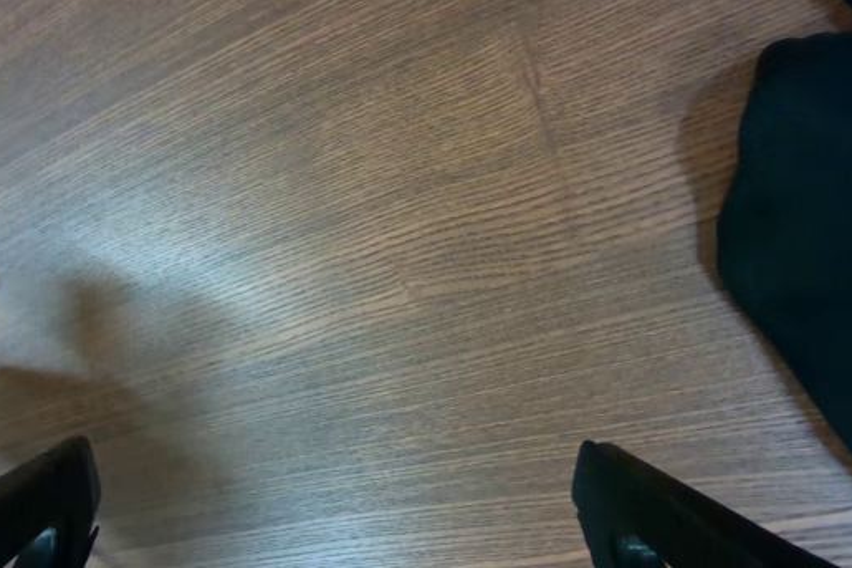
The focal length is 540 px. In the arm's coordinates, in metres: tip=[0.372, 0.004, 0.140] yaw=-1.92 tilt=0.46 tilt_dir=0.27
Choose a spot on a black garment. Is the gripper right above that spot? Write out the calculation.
Black garment: pixel (799, 234)
Where the gripper would land: (442, 327)
Offset right in the image ≈ 0.127 m
Offset up in the image ≈ 0.042 m
Image right, in the arm's axes = (cos(yaw), sin(yaw)) = (cos(-1.92), sin(-1.92)) = (-0.342, -0.940)
Image up, in the arm's axes = (-sin(yaw), cos(yaw)) = (0.940, -0.342)
Move = offset right · image right + offset up · image up = 0.127 · (-0.342, -0.940) + 0.042 · (0.940, -0.342) = (-0.004, -0.134) m
Goal = tip + move = (0.372, 0.004) + (-0.004, -0.134) = (0.368, -0.130) m
Length of the move = √((-0.004)² + (-0.134)²) = 0.134 m
Lined up (within 0.02 m)? 0.134 ≥ 0.02, so no
